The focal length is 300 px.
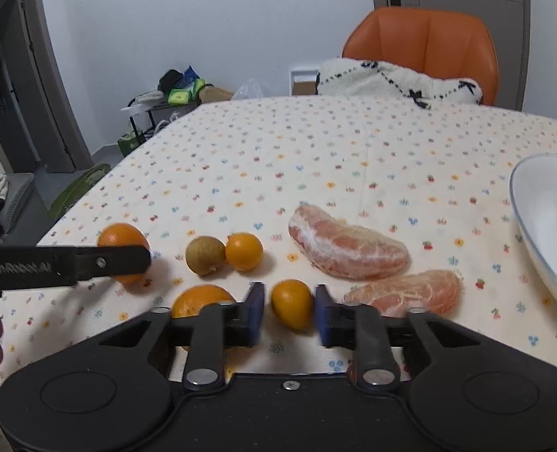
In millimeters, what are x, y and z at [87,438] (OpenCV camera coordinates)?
(-33, 36, 34)

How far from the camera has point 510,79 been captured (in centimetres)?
113.4

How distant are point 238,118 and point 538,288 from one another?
422 mm

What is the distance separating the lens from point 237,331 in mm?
95

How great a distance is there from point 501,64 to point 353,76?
1150 millimetres

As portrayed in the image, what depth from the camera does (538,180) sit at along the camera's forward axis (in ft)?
0.59

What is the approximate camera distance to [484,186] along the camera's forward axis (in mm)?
224

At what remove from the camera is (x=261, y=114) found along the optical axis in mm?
428

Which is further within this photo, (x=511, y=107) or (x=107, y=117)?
(x=107, y=117)

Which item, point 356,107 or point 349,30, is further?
point 349,30

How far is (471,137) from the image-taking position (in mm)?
297

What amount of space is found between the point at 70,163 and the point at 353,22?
2.66m

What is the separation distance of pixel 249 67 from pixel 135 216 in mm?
1628

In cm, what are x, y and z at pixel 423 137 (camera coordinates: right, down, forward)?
(16.5, -10.1, 30.7)

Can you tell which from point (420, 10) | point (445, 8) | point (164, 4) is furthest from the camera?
point (164, 4)

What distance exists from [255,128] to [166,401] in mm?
377

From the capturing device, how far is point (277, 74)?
159.4 centimetres

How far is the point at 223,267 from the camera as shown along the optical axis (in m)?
0.20

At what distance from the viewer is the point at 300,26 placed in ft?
4.50

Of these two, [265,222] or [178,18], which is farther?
[178,18]

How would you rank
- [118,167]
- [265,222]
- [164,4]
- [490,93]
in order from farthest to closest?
1. [164,4]
2. [490,93]
3. [118,167]
4. [265,222]

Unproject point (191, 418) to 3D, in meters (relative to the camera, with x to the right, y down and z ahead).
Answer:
(-0.016, 0.035, 0.046)

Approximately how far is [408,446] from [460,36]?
3.020ft
